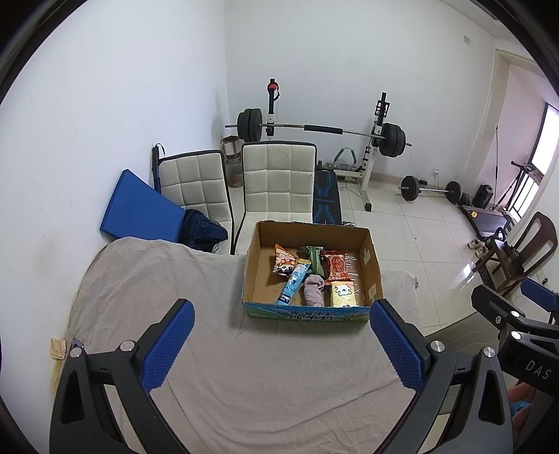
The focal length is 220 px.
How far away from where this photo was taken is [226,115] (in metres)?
1.829

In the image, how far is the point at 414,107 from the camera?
1.569 meters

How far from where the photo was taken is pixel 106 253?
0.608m

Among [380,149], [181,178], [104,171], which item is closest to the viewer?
[104,171]

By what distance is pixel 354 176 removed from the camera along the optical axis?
213.4cm

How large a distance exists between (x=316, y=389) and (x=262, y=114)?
210.8 centimetres

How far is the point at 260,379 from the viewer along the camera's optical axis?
1.375ft

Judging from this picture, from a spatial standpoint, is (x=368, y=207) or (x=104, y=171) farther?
(x=368, y=207)

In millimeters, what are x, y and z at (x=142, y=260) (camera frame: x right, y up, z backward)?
(-468, -80, -617)

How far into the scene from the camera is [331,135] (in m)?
1.920

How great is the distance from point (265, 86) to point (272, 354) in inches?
81.77

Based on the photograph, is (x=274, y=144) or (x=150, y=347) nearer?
(x=150, y=347)

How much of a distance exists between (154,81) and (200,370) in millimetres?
1247

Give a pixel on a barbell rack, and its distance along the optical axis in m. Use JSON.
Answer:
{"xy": [323, 130], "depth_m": 1.637}

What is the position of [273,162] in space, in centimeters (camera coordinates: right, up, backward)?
(-3.7, 38.8, -107.0)

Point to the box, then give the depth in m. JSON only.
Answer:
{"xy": [311, 313], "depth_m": 0.467}

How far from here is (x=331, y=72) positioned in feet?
4.894

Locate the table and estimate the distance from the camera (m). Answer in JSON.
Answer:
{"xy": [265, 388], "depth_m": 0.405}

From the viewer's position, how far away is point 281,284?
58.9 cm

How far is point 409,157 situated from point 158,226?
2481 millimetres
